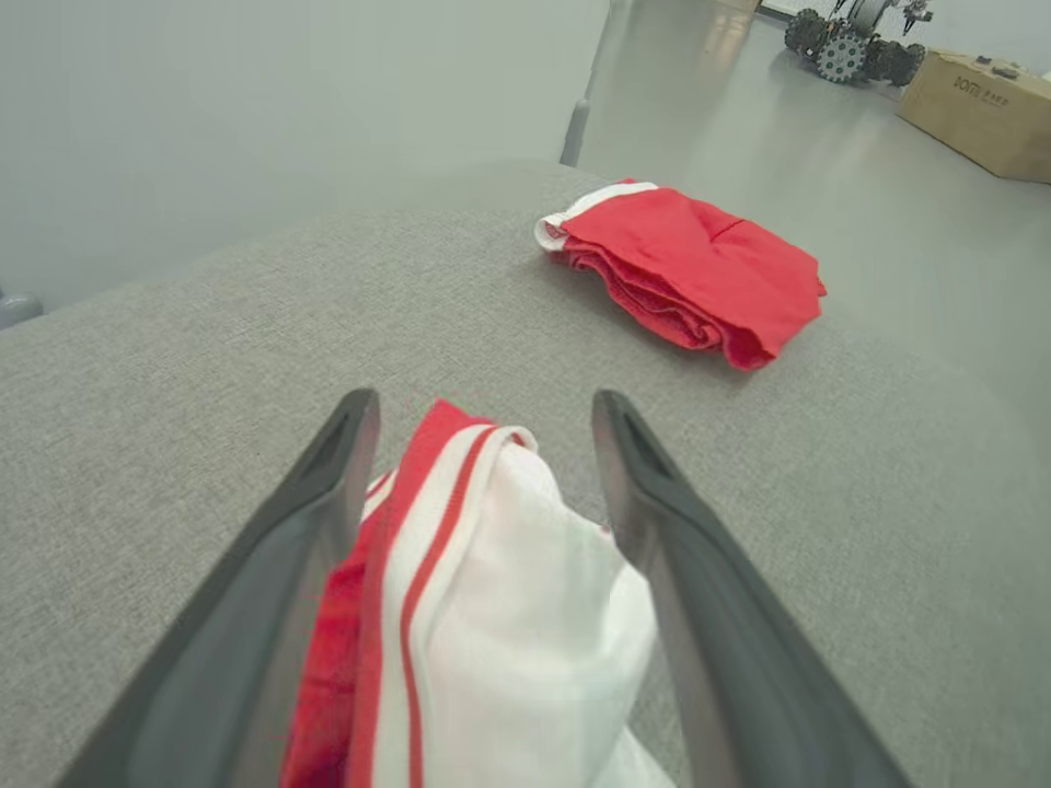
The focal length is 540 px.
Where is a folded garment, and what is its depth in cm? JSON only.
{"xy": [700, 263], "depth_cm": 30.9}
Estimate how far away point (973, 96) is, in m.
2.034
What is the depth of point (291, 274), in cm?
28.4
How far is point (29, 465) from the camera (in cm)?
17.5
